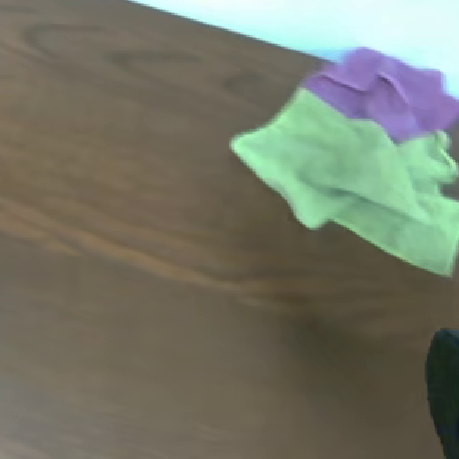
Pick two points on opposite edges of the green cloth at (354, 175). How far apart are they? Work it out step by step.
Actual size ≈ 11.4 cm
Edge pixels: (337, 223), (373, 122)
Apparent size = √((373 − 337)² + (223 − 122)²) = 107 px
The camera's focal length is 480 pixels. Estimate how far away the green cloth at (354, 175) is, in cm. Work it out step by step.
Distance = focal length × actual size ÷ apparent size = 480 × 11.4 ÷ 107 = 51.1 cm
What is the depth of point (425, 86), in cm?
56.3
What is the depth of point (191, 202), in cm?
48.0
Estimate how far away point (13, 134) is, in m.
0.482
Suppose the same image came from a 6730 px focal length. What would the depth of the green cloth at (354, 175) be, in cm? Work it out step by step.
Distance = focal length × actual size ÷ apparent size = 6730 × 11.4 ÷ 107 = 717.0 cm
